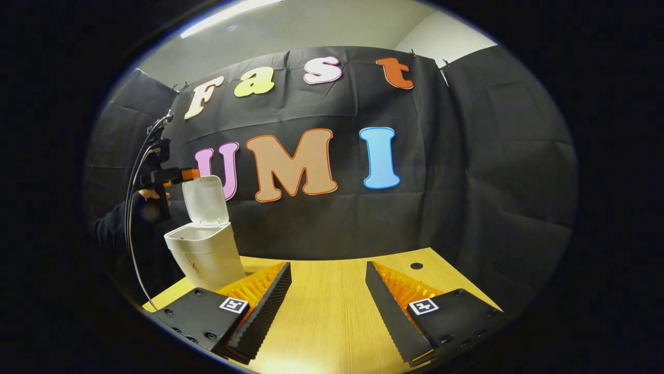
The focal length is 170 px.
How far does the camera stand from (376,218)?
712 millimetres

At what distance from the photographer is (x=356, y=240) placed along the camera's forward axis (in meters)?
0.733

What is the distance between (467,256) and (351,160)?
853 mm

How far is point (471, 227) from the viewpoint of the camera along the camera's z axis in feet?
2.111

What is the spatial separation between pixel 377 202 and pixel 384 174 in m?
0.136

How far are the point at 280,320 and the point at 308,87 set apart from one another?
1014 mm

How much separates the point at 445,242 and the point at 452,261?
0.191m

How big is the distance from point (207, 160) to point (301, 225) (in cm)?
61.6

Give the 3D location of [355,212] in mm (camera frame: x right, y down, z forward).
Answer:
(117, 42, 708)

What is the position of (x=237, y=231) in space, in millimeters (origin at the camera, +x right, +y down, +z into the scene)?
(-432, 155, 737)

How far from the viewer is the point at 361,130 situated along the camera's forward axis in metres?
0.644

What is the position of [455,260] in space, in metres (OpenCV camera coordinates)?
(0.754, 0.382, 0.739)

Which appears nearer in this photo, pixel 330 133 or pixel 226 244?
pixel 226 244

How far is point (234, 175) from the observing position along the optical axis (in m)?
0.691

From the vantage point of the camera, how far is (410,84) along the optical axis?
0.587 meters

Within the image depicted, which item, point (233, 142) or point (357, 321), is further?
point (233, 142)

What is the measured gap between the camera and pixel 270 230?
731 mm

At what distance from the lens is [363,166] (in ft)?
2.203

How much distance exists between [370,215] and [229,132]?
31.49 inches

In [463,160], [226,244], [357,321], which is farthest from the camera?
[463,160]

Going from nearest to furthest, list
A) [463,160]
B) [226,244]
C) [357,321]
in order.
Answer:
[357,321]
[226,244]
[463,160]

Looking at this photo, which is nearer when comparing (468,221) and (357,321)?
(357,321)

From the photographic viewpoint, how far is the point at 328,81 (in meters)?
0.607
